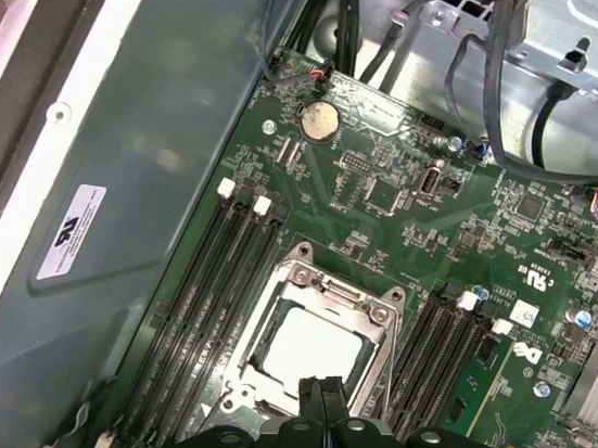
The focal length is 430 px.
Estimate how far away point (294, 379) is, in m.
0.226
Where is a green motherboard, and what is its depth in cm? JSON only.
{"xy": [401, 203], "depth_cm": 23.3}
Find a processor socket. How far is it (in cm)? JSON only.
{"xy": [316, 327], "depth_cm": 22.6}
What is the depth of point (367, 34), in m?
0.252
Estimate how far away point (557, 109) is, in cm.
24.3
